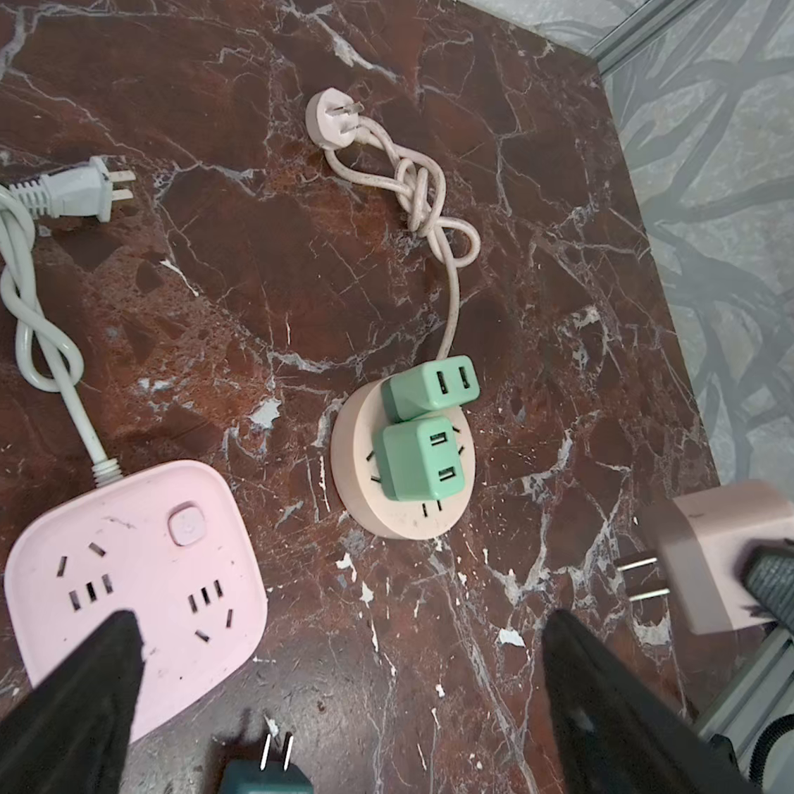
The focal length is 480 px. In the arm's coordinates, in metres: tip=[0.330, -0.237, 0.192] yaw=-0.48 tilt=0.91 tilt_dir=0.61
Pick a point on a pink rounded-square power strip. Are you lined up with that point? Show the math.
Pink rounded-square power strip: at (144, 545)
Where the gripper would land if lowered straight down: (171, 582)
Offset right in the picture ~ -0.014 m
Offset up in the picture ~ 0.015 m
Picture right, in the arm's axes = (cos(yaw), sin(yaw)) = (cos(-0.48), sin(-0.48)) = (0.887, -0.462)
Picture up, in the arm's axes = (-sin(yaw), cos(yaw)) = (0.462, 0.887)
Move = offset right * picture right + offset up * picture up = -0.014 * (0.887, -0.462) + 0.015 * (0.462, 0.887) = (-0.005, 0.020) m
Target = tip + move = (0.330, -0.237) + (-0.005, 0.020) = (0.325, -0.217) m
Length of the move = sqrt((-0.005)**2 + 0.020**2) = 0.021 m
Lined up (within 0.02 m)? 0.021 >= 0.02, so no
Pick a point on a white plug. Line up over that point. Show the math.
White plug: at (332, 111)
Where the gripper would land if lowered straight down: (171, 582)
Offset right in the picture ~ 0.076 m
Offset up in the picture ~ 0.280 m
Picture right, in the arm's axes = (cos(yaw), sin(yaw)) = (cos(-0.48), sin(-0.48)) = (0.887, -0.462)
Picture up, in the arm's axes = (-sin(yaw), cos(yaw)) = (0.462, 0.887)
Move = offset right * picture right + offset up * picture up = 0.076 * (0.887, -0.462) + 0.280 * (0.462, 0.887) = (0.197, 0.213) m
Target = tip + move = (0.330, -0.237) + (0.197, 0.213) = (0.527, -0.024) m
Length of the move = sqrt(0.197**2 + 0.213**2) = 0.290 m
Already lined up (within 0.02 m)? 0.290 >= 0.02, so no
